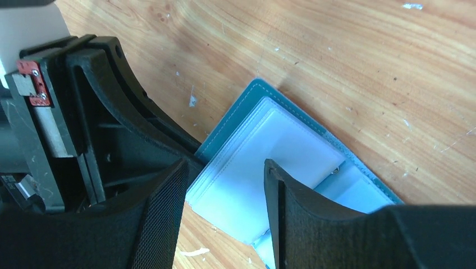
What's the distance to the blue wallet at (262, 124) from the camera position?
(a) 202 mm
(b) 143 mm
b

